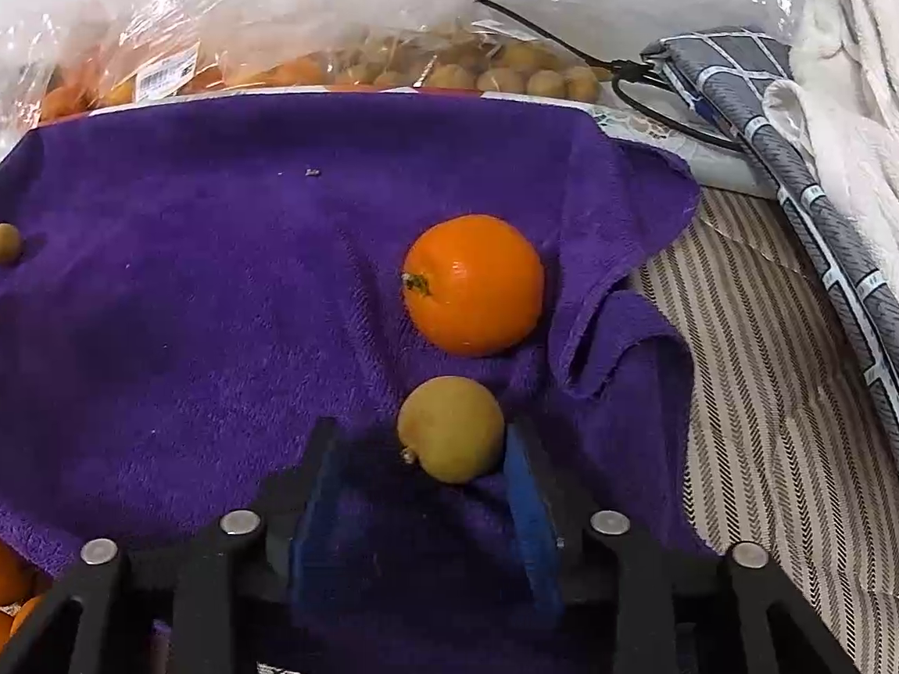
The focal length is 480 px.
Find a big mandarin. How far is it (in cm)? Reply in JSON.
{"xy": [474, 279], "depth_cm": 12.8}
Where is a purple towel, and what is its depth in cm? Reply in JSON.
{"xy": [200, 296], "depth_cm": 17.0}
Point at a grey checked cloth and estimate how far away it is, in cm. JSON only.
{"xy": [717, 74], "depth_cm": 18.5}
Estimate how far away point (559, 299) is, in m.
0.14
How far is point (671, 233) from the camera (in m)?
0.18
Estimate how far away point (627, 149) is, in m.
0.19
